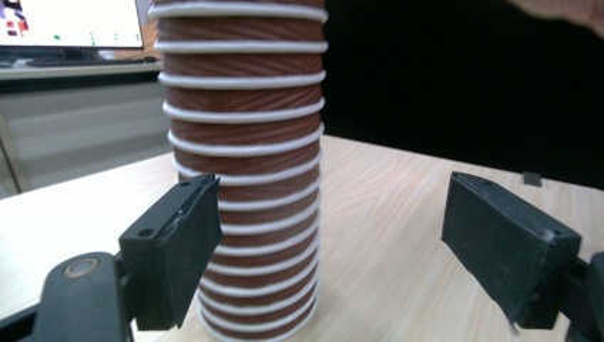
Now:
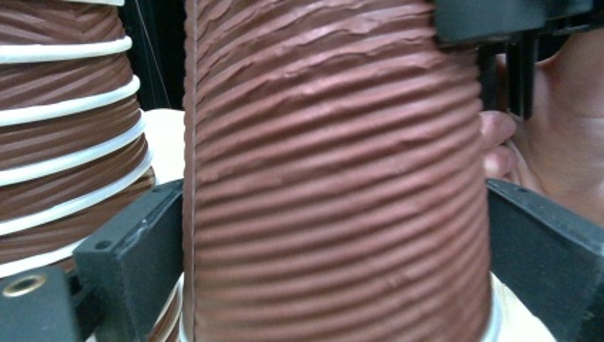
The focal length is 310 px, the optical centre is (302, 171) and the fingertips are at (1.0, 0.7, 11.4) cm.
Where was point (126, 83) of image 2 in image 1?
[319, 100]
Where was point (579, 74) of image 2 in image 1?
out of view
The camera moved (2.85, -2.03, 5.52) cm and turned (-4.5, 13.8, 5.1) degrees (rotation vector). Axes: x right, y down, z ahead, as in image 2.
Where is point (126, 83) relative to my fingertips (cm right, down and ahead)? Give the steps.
In image 1: (319, 100)
Lens distortion: small
With the camera's turn undone = (319, 100) rotated by (4.5, -13.8, -5.1) degrees = (235, 74)
Shift in x = 235 − 126 = 109 px
Pixels from centre = 235 − 302 = -67 px
Depth = (focal length × move right − pixels from centre × move ahead) ÷ shift = (310 × 2.85 − (-67) × 5.52) ÷ 109 = (883.5 − (-369.84)) ÷ 109 = 1253.34 ÷ 109 = 11.5 cm
Right of the camera = (x − centre x) × depth ÷ focal length = (126 − 302) × 11.5 ÷ 310 = -6.5 cm
Down from the camera = (y − centre y) × depth ÷ focal length = (83 − 171) × 11.5 ÷ 310 = -3.3 cm
From the fingertips = (right, down, depth) − fingertips = (-6.5, -3.3, 11.5) − (1.0, 0.7, 11.4) = (-7.5, -4.0, 0.1) cm
Between the fingers? no
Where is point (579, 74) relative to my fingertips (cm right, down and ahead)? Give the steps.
In image 1: out of view, so can't triangulate
Estimated depth ≈ 11.9 cm
Right of the camera = (x − centre x) × depth ÷ focal length = (579 − 302) × 11.9 ÷ 310 = 10.6 cm
Down from the camera = (y − centre y) × depth ÷ focal length = (74 − 171) × 11.9 ÷ 310 = -3.7 cm
From the fingertips = (right, down, depth) − fingertips = (10.6, -3.7, 11.9) − (1.0, 0.7, 11.4) = (9.6, -4.4, 0.5) cm
Between the fingers? no
